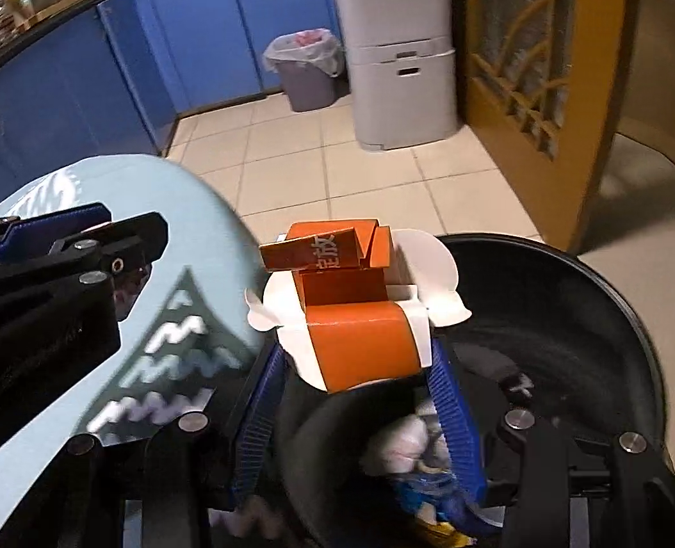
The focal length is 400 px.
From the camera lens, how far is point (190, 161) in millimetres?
1458

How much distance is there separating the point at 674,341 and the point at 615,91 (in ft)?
1.829

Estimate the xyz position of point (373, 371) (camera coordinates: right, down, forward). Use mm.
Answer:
(10, 29, 113)

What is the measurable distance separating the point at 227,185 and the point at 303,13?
81.6cm

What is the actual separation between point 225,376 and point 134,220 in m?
0.090

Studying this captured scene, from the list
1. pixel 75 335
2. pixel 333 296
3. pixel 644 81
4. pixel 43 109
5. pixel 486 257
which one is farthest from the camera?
pixel 644 81

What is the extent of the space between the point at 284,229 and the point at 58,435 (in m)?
0.961

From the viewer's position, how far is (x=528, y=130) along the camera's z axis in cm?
85.5

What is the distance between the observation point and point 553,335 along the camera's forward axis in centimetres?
24.0

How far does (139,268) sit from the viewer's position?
4.47 inches

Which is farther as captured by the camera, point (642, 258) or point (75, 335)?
point (642, 258)

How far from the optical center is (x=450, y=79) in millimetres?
1098

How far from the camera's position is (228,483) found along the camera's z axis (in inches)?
2.54

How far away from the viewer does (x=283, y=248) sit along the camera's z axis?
11.3 centimetres

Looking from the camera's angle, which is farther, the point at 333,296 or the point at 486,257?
the point at 486,257

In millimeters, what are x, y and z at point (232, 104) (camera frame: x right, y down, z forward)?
(-507, -797, 1702)

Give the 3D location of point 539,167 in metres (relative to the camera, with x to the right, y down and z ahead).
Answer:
(0.488, -0.253, 0.836)

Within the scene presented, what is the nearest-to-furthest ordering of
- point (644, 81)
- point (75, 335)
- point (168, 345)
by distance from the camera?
1. point (75, 335)
2. point (168, 345)
3. point (644, 81)

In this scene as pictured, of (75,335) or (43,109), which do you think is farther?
(43,109)

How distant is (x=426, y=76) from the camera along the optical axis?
1067mm

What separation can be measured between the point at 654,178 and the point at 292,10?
1.515 metres

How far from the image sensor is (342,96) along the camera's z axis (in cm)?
156.0

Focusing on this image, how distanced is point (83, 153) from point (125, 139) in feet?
0.923
